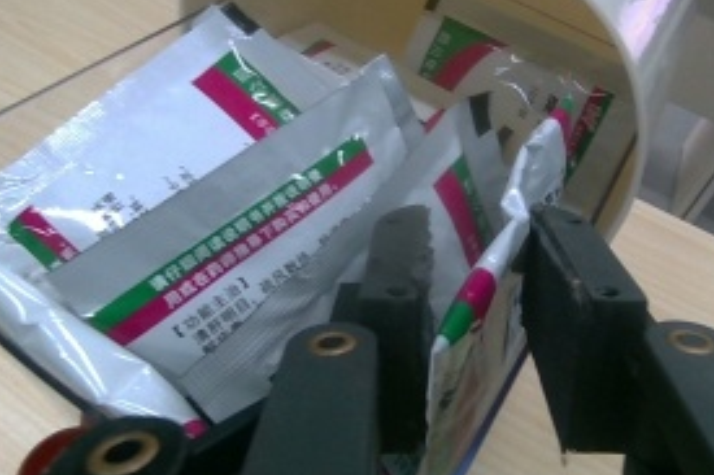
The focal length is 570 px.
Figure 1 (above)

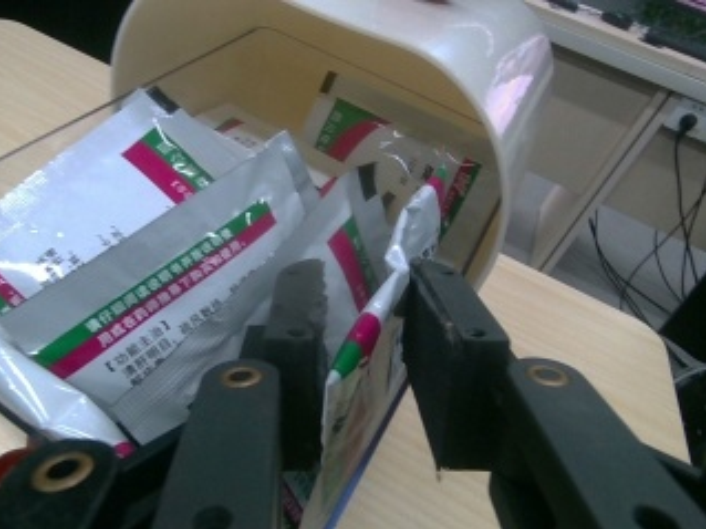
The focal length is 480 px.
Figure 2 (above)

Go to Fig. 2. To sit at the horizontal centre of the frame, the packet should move right.
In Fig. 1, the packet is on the left.
